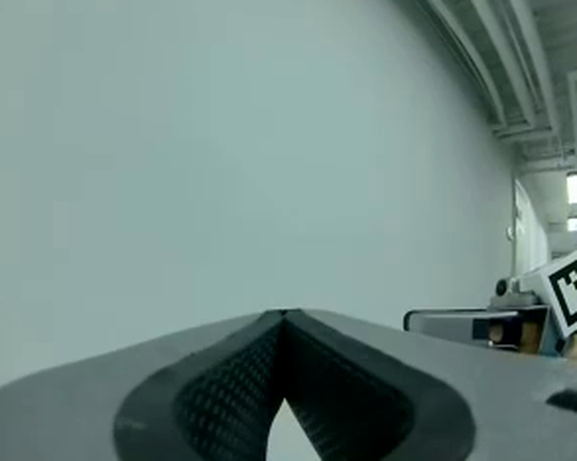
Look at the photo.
<question>I'd like the distance from the camera to the spot at pixel (x=361, y=131). Tell me briefly.</question>
<answer>87.9 centimetres or so.</answer>
<question>What's the camera depth reading for the spot at pixel (x=416, y=156)? Tell me briefly.</question>
<answer>Approximately 113.0 centimetres.</answer>
<question>From the camera's point of view, is the spot at pixel (x=323, y=56) or the spot at pixel (x=235, y=158) farther away? Tell me briefly.</question>
<answer>That's the spot at pixel (x=323, y=56).</answer>
<question>What's the distance to the spot at pixel (x=262, y=282) from the camera position? Tell me briefly.</question>
<answer>Looks like 64.0 centimetres.</answer>
<question>Say the depth of the spot at pixel (x=424, y=99). Tell me briefly.</question>
<answer>Roughly 123.2 centimetres from the viewpoint.</answer>
